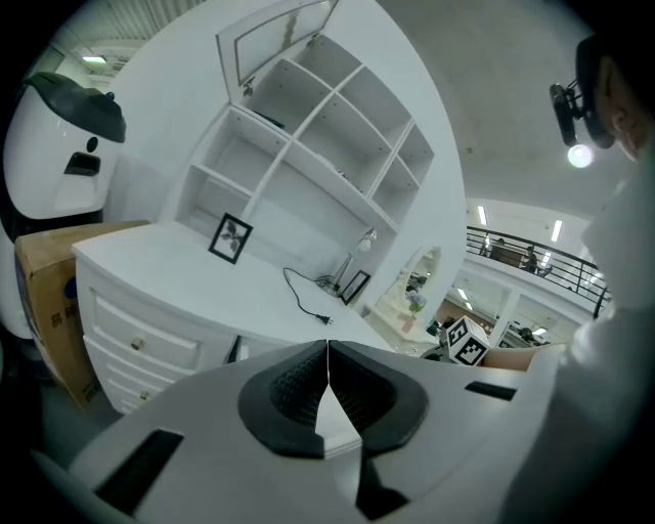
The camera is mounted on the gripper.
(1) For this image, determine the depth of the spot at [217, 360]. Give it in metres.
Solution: 0.260 metres
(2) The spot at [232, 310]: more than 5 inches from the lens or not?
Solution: yes
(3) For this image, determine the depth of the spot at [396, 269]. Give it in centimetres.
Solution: 127.3 centimetres
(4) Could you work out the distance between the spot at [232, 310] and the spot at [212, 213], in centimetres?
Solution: 60.2 centimetres
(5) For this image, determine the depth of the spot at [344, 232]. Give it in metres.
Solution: 0.960 metres
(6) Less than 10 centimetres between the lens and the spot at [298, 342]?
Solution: no
